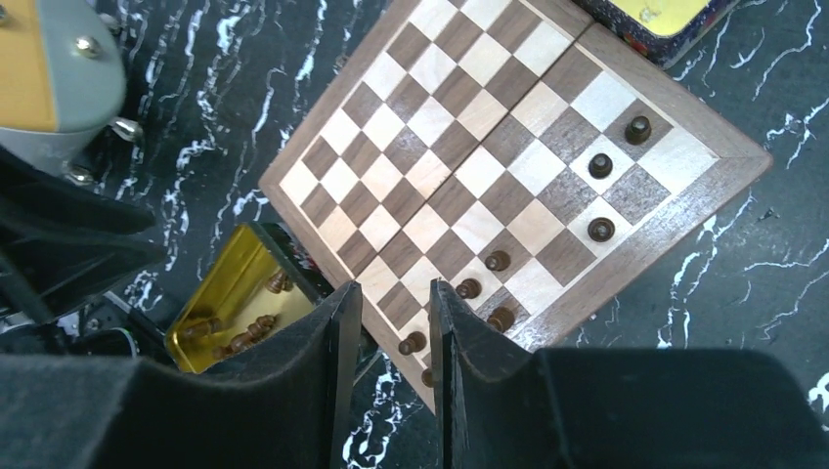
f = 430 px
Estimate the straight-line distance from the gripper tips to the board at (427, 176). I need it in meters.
0.201 m in a straight line.
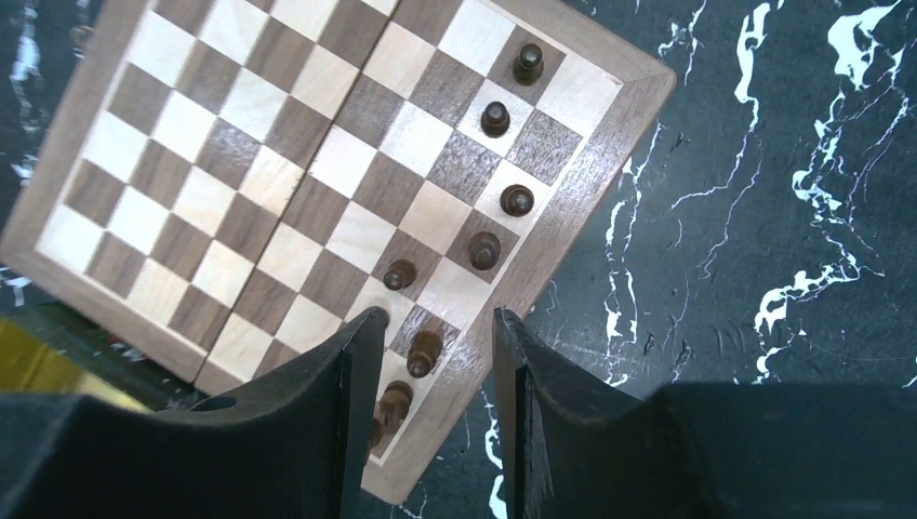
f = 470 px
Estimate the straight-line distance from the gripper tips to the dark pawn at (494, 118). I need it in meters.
0.114 m in a straight line.
